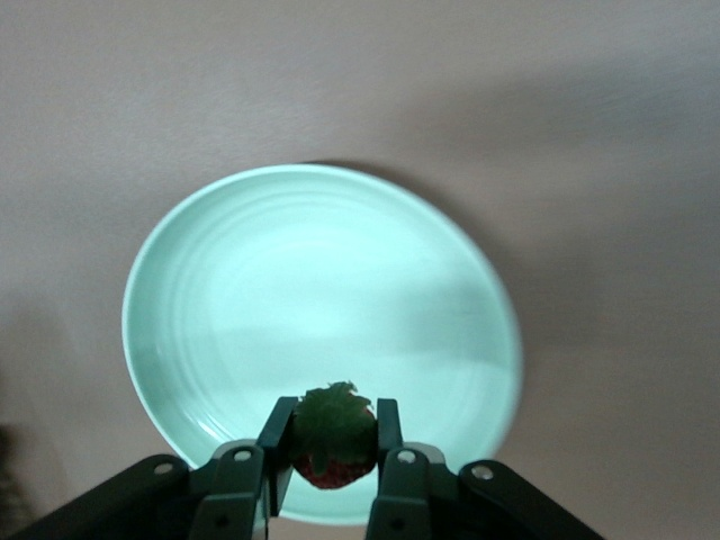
### How far away from the viewer does pixel <335, 421> sit?
14 cm

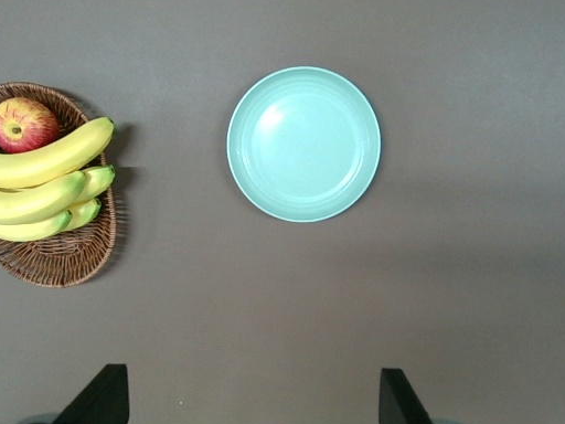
### How far away from the viewer does pixel <360, 220> sit?
60 cm

